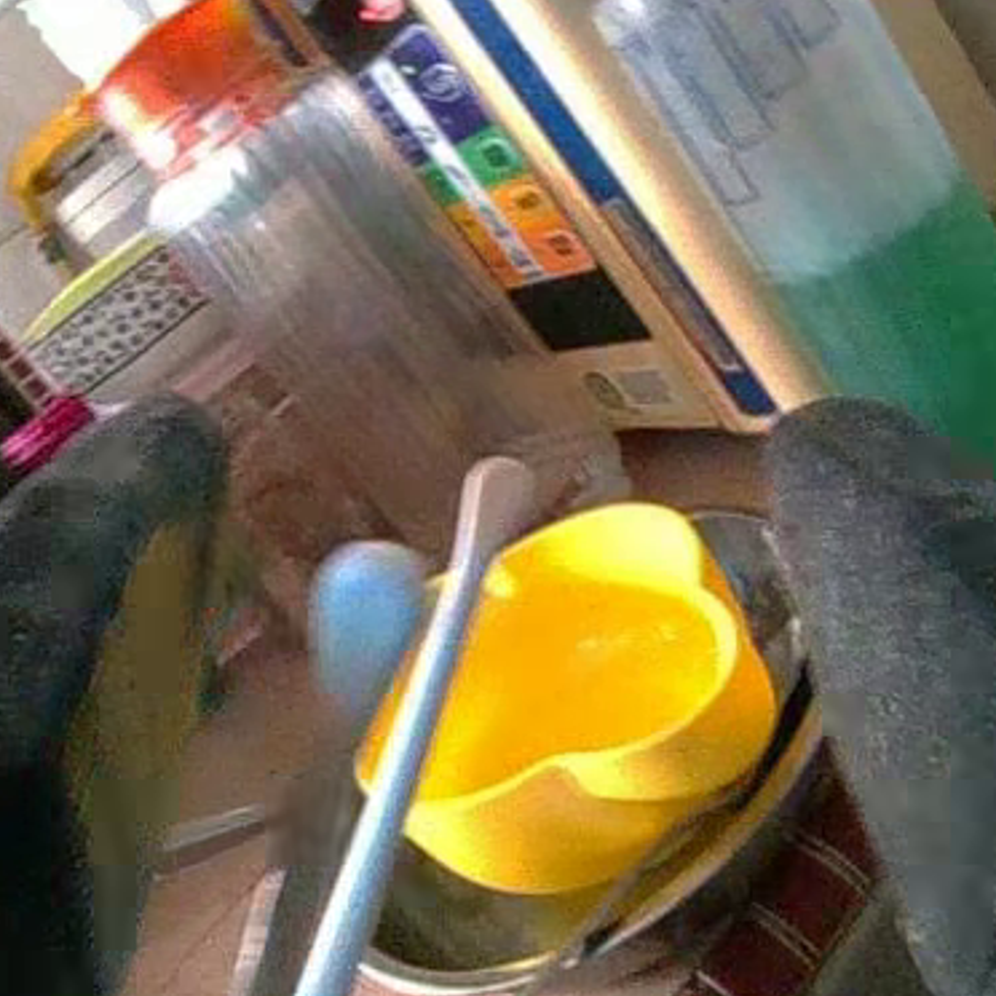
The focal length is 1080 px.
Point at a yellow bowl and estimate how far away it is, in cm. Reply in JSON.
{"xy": [611, 700], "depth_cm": 30.1}
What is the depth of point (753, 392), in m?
0.351
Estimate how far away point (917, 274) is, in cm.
27.7
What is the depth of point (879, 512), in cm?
7.9
